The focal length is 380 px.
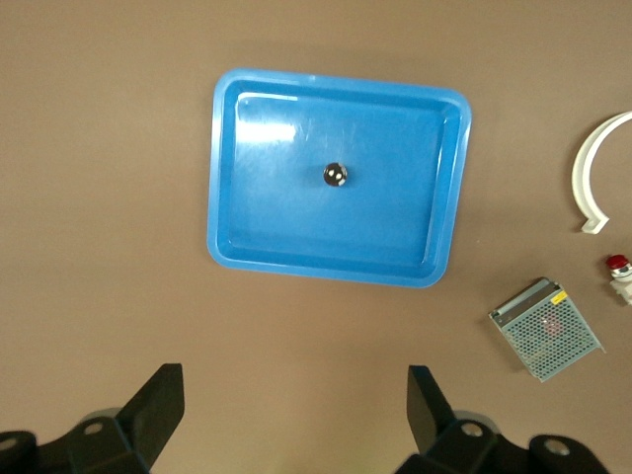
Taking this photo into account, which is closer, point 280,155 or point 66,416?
point 280,155

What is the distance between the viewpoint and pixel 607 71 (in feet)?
1.650

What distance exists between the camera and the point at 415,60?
0.506 metres

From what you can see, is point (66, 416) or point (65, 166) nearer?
point (65, 166)

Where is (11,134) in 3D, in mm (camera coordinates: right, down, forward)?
(-434, -150, 536)

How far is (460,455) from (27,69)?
26.41 inches

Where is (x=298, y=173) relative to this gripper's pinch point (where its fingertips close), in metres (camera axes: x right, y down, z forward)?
(-0.018, -0.157, 0.372)

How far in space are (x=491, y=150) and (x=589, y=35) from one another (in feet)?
0.610

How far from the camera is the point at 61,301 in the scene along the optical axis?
0.584 metres

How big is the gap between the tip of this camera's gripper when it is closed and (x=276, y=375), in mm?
465

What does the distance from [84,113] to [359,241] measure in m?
0.426

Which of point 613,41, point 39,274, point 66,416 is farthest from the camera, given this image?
point 66,416

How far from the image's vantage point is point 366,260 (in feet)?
1.837

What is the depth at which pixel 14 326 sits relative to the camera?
593 mm

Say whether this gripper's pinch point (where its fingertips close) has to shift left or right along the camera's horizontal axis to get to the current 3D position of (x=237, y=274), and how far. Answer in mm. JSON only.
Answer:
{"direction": "left", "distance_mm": 111}

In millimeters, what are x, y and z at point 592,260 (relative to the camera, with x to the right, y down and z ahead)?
(399, 28, 555)

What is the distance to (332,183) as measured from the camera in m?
0.488

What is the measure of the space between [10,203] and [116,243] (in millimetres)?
162

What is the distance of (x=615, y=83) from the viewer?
506 mm

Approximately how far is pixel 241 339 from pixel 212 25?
446mm

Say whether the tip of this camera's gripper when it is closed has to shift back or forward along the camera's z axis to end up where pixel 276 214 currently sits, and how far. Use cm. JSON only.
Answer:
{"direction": "forward", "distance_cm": 38.4}

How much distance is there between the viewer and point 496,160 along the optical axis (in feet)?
1.737

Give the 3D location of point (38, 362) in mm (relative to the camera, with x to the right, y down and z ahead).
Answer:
(-448, 194, 605)

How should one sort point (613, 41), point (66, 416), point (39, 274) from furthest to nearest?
point (66, 416) → point (39, 274) → point (613, 41)

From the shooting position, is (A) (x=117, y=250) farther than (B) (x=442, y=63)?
Yes

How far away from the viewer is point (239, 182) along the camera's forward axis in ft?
1.772

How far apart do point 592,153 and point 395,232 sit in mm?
276
